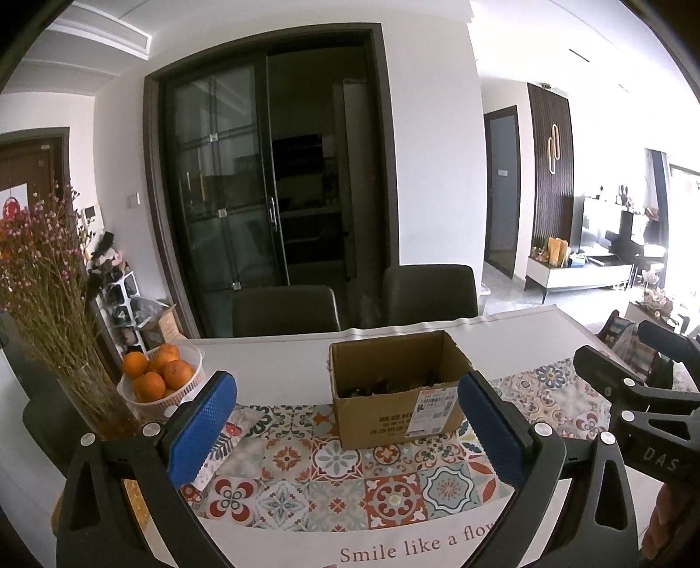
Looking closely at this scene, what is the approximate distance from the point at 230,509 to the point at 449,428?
431 mm

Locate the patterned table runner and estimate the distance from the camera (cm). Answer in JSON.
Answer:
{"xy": [333, 476], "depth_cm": 39.6}

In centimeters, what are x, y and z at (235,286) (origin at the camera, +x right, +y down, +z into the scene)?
(-77.7, -7.3, 176.5)

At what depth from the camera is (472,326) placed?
0.790m

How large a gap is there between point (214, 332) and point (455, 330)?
1788 mm

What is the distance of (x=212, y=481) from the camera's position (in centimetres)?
37.1

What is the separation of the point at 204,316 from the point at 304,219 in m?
1.102

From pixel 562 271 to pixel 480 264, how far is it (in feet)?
4.435

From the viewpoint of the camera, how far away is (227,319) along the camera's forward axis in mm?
1871

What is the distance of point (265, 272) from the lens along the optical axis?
1.726 m

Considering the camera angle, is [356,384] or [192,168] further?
[192,168]

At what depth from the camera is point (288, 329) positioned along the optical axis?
2.860 feet

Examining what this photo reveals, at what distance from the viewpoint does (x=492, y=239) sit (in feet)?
11.757

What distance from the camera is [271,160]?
141.8 cm

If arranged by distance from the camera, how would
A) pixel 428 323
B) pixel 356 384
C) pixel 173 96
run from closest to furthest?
pixel 356 384, pixel 428 323, pixel 173 96

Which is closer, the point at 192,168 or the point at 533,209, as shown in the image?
the point at 192,168

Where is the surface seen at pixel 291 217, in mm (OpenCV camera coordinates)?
(-451, -646, 2091)

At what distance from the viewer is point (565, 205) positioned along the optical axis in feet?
7.160

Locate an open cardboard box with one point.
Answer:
(393, 393)
